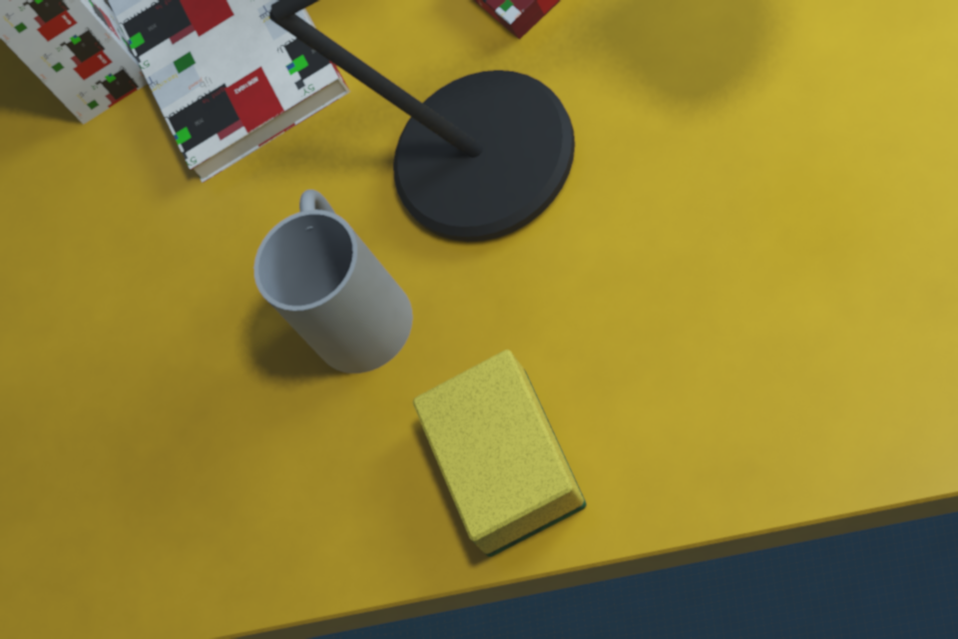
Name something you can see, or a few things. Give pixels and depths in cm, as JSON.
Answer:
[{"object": "mug", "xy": [314, 270], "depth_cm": 158.6}]

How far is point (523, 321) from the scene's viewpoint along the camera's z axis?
1.564 meters

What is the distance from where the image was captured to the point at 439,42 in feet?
5.515

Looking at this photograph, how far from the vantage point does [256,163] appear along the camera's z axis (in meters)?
1.689

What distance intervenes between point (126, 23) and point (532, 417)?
1.597ft

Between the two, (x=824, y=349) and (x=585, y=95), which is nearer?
(x=824, y=349)

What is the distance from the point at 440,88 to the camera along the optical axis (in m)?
1.646

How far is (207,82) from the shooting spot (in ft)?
5.598

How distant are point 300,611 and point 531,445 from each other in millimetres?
190

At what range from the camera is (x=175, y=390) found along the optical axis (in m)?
1.630

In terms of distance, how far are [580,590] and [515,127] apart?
0.951m

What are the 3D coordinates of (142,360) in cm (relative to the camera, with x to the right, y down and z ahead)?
(-23.6, 2.9, 164.9)

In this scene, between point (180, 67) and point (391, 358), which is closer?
point (391, 358)

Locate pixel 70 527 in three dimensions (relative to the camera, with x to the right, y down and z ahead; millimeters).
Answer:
(-280, 142, 1611)

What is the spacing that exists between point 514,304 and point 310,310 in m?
0.149

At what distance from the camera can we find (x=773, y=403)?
148.1cm

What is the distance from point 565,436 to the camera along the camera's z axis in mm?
1518

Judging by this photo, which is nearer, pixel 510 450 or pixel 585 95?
pixel 510 450
